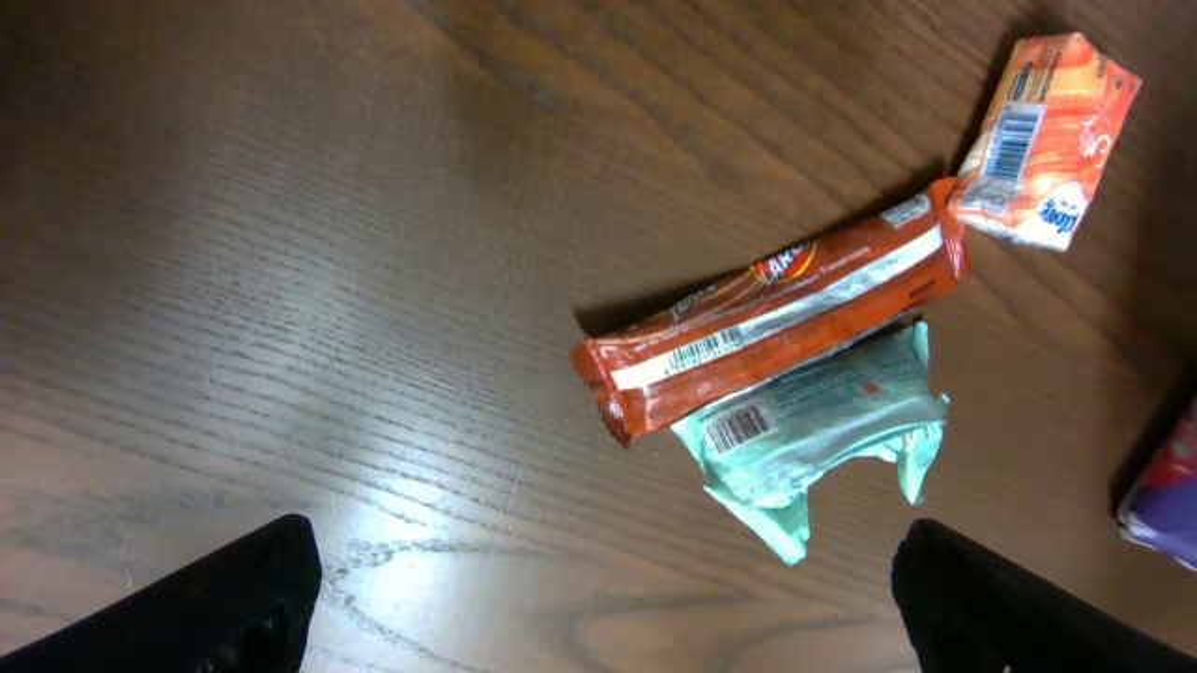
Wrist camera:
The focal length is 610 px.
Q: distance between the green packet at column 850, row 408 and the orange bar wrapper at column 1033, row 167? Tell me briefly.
It's about 12 cm.
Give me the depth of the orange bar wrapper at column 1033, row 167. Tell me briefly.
The orange bar wrapper at column 1033, row 167 sits about 23 cm away.
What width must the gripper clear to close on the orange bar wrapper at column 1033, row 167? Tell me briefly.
5 cm wide.
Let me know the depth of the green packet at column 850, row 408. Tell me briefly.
24 cm.
